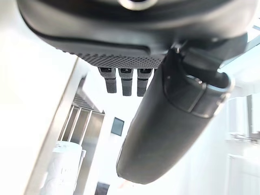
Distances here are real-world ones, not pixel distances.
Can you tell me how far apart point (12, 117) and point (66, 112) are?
7.9 cm

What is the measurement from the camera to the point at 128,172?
0.092 metres

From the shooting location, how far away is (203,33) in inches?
1.78

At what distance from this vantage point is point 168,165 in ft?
0.258

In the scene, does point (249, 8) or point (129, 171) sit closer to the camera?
point (249, 8)

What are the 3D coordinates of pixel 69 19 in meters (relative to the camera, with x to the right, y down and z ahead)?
(-0.024, -0.029, 0.043)

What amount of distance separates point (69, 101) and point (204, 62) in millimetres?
170

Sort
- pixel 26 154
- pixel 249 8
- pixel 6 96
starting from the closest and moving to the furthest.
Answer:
1. pixel 249 8
2. pixel 6 96
3. pixel 26 154

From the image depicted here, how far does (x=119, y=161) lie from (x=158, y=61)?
0.259ft

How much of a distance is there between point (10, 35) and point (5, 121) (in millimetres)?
56

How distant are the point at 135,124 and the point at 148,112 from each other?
0.047ft

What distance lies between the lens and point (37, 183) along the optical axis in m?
0.137

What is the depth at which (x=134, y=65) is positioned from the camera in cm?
8.0

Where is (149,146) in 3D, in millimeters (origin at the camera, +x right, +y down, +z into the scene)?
(8, 25, 71)

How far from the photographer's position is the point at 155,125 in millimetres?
63

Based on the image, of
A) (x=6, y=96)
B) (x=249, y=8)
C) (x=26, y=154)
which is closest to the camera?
(x=249, y=8)

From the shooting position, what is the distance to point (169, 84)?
0.173 feet

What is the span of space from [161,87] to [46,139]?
150mm

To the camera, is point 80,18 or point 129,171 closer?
point 80,18

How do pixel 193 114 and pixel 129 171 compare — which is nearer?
pixel 193 114

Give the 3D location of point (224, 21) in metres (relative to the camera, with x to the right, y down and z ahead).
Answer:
(0.030, -0.027, 0.041)

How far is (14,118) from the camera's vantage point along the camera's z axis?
8.9 centimetres

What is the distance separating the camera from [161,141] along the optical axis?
66mm
